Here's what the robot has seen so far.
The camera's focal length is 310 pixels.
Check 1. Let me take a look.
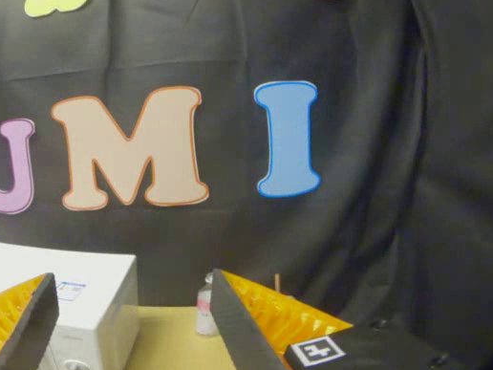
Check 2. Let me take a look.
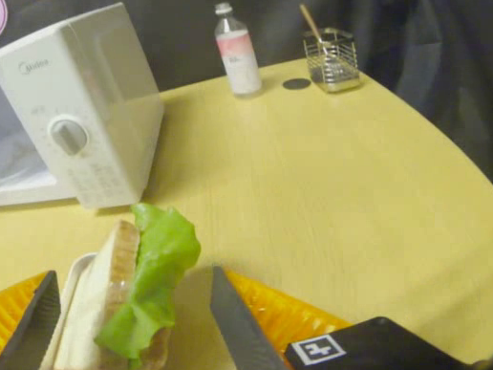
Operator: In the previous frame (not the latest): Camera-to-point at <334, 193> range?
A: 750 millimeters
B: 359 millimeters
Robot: A
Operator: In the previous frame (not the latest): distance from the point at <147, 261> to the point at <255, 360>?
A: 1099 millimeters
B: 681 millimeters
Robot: B
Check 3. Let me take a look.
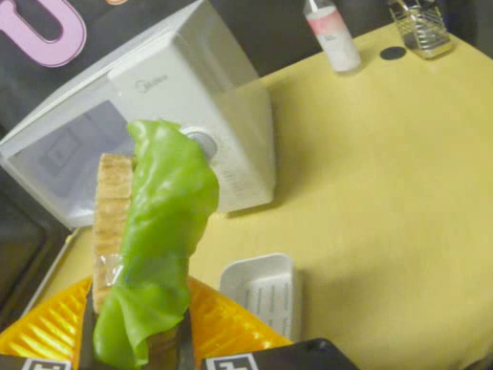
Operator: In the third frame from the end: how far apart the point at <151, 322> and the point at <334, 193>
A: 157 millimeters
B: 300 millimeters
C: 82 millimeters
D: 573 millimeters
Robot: D
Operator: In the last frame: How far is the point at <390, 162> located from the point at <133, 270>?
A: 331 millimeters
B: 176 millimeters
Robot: A
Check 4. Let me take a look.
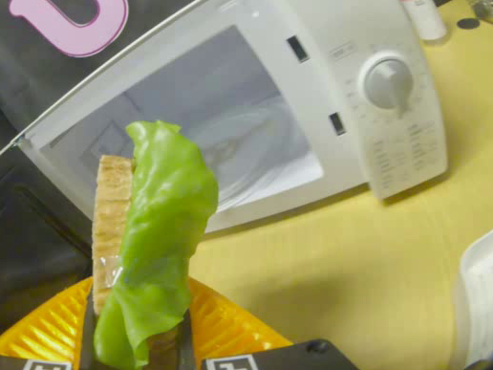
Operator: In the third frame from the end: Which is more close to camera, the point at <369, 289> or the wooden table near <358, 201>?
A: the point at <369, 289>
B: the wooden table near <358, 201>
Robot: A
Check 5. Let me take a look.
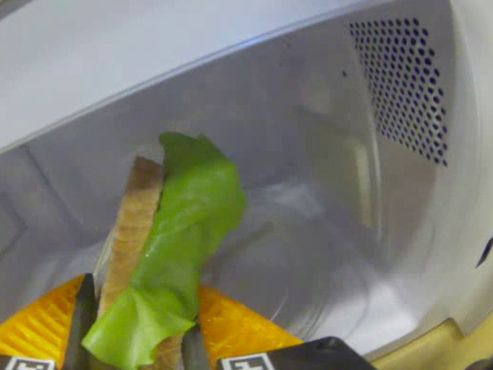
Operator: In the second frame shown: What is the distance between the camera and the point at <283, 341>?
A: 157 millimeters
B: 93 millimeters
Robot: B
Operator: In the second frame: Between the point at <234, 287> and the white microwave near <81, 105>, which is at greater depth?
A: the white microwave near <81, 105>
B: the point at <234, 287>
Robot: A
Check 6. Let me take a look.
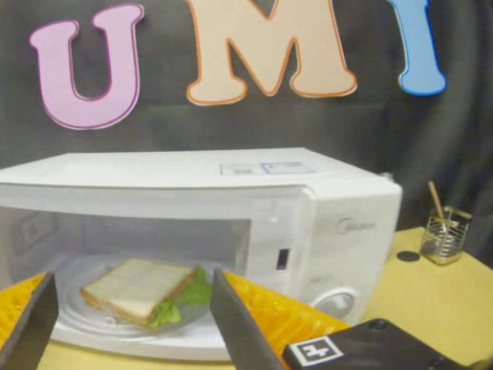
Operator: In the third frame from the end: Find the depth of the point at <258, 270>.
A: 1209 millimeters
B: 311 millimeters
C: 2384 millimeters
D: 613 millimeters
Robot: B
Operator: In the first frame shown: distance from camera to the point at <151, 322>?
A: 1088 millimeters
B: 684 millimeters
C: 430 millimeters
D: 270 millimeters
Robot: B
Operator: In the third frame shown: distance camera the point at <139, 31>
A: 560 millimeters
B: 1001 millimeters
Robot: A
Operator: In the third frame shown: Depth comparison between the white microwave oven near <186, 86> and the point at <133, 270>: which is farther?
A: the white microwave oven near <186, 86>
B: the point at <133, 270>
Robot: A
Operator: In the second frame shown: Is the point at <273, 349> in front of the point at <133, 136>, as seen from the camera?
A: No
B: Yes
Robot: B
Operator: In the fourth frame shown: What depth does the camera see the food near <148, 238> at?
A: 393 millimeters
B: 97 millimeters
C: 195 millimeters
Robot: B
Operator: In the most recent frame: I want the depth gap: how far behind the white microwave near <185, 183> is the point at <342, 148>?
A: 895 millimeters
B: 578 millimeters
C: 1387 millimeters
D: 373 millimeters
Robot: D
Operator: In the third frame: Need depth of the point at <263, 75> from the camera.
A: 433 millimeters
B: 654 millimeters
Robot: B
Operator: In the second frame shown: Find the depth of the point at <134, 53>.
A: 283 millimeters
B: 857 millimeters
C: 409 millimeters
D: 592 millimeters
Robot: C
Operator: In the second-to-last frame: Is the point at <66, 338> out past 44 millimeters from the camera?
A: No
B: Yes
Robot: B
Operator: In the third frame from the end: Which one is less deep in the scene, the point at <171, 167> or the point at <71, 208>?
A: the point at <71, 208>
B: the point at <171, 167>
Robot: B
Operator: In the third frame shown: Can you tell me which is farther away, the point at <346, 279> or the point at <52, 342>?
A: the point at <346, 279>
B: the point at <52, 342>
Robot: A
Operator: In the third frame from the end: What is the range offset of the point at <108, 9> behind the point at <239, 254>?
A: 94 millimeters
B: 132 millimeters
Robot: B
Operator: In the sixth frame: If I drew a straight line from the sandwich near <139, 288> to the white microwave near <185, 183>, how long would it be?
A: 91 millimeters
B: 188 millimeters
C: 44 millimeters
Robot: B
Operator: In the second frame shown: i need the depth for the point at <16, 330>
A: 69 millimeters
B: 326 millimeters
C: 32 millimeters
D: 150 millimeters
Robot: A
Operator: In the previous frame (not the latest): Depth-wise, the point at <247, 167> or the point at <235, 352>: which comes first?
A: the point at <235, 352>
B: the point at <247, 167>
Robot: A
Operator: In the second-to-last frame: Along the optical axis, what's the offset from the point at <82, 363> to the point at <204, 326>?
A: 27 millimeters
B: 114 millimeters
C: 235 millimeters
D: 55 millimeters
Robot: A
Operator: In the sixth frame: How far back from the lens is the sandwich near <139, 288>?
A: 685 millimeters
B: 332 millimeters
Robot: B
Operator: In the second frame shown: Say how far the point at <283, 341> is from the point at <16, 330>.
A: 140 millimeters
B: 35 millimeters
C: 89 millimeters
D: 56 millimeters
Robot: C
